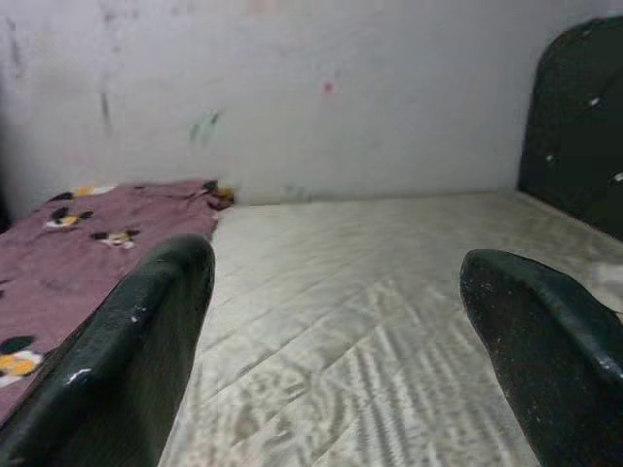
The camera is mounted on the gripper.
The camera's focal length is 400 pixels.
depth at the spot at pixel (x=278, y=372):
62.3 cm
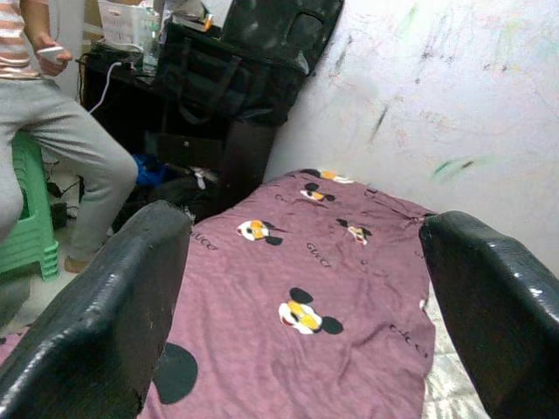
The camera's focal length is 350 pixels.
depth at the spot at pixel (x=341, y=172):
139.3 cm
